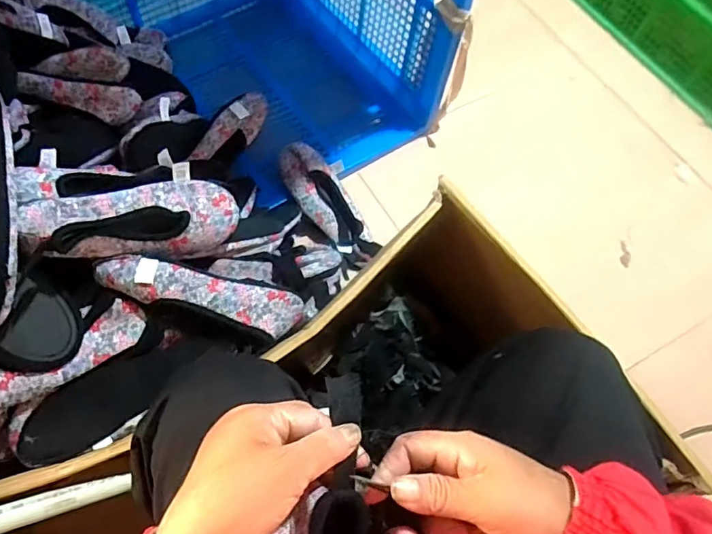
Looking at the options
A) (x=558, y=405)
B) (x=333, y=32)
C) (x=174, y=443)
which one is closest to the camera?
(x=174, y=443)

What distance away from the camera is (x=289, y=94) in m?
1.103

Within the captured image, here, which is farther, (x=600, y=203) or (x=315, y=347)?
(x=600, y=203)

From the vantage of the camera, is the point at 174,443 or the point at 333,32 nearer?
the point at 174,443

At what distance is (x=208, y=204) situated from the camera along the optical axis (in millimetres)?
664

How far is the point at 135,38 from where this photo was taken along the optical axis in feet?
3.485

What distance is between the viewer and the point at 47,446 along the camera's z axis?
568mm

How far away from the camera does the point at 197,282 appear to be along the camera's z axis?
622 mm

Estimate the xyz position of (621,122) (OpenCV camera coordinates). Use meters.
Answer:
(0.580, -0.315, 1.228)

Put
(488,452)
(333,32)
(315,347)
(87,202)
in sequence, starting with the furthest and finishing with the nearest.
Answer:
(333,32), (315,347), (87,202), (488,452)

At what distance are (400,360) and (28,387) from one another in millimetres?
488

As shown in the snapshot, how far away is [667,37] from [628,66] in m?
0.095

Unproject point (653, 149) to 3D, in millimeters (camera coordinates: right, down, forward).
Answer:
(634, -251, 1202)

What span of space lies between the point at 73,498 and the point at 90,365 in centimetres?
14.9

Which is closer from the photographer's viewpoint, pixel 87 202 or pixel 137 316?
pixel 87 202

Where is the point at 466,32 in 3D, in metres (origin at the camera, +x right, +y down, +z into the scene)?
(0.181, -0.390, 0.918)

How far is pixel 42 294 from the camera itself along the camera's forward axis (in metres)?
0.582

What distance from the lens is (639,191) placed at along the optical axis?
1200mm

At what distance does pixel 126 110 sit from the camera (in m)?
0.835

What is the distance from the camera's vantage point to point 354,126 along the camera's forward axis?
42.89 inches

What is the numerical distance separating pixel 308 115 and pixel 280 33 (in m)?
0.265

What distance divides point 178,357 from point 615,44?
4.275 feet

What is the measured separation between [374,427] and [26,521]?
0.447 metres
